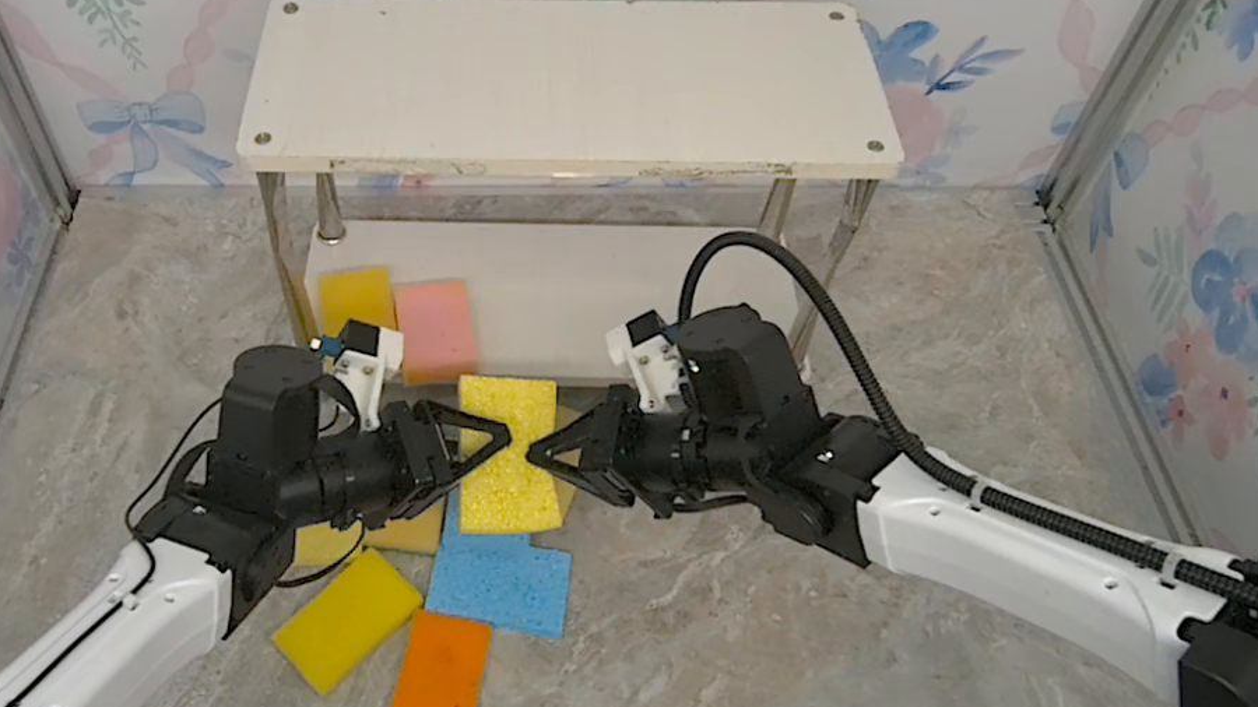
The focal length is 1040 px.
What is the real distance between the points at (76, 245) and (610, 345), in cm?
69.4
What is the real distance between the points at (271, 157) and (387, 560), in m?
0.376
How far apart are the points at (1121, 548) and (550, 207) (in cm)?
79.4
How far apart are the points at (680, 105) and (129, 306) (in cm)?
64.7
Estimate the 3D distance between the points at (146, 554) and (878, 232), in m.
0.912
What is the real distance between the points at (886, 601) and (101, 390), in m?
0.779
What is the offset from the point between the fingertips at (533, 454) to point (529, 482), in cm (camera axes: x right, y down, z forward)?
-0.4, 1.9, -1.6
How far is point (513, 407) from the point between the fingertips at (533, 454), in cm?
4.0
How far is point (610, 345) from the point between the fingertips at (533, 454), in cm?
10.3
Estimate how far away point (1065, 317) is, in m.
1.131
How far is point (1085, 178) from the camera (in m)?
1.212
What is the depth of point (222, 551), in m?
0.604
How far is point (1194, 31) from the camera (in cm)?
103.8
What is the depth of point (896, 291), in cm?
114.9
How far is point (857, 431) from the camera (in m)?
0.640
